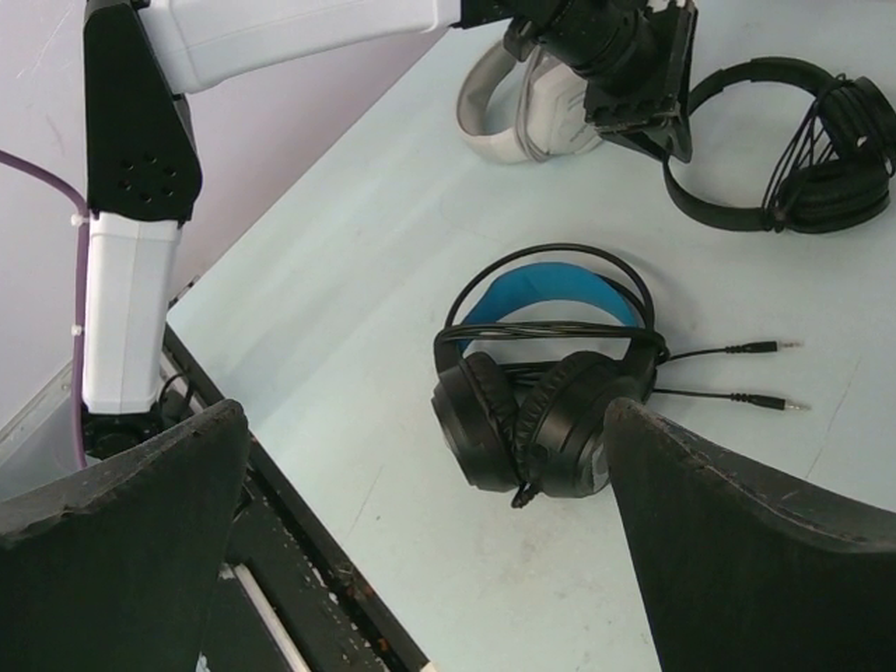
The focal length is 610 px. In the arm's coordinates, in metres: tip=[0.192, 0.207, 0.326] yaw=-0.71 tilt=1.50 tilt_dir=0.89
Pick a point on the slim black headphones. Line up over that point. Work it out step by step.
Slim black headphones: at (828, 192)
Where the gripper would land: (633, 619)
Offset right in the picture ≈ 0.196 m
Offset up in the picture ≈ 0.260 m
Picture right, in the arm's axes = (cos(yaw), sin(yaw)) = (cos(-0.71), sin(-0.71)) = (0.758, -0.652)
Picture up, in the arm's axes = (-sin(yaw), cos(yaw)) = (0.652, 0.758)
Move = offset right × picture right + offset up × picture up = 0.196 × (0.758, -0.652) + 0.260 × (0.652, 0.758) = (0.318, 0.069) m
Target = tip + move = (0.192, 0.207) + (0.318, 0.069) = (0.510, 0.276) m
Length of the move = √(0.318² + 0.069²) = 0.325 m
Lined up to begin with (within 0.02 m)? 0.325 ≥ 0.02, so no
